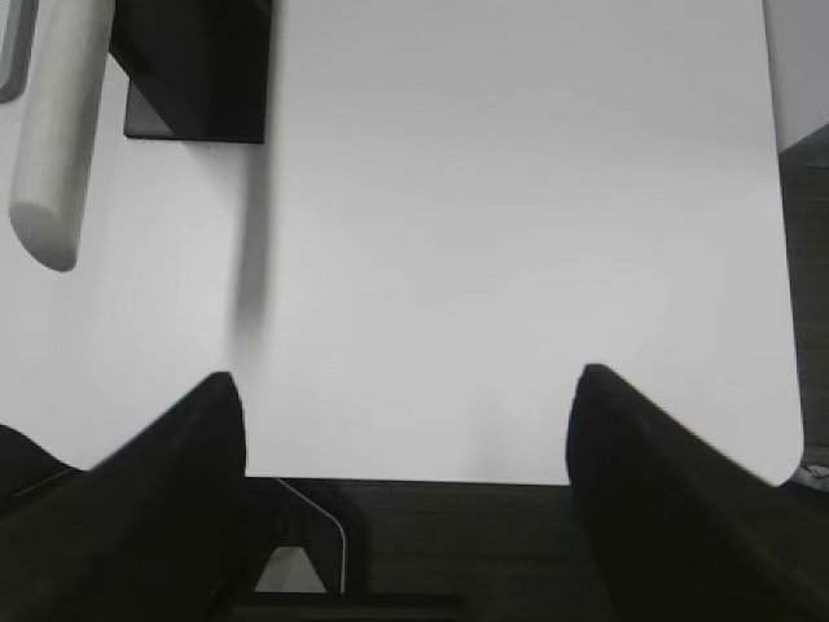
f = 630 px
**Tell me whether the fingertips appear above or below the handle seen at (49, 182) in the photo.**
below

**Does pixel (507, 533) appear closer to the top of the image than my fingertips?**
no

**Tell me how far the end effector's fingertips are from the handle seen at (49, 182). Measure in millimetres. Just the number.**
161

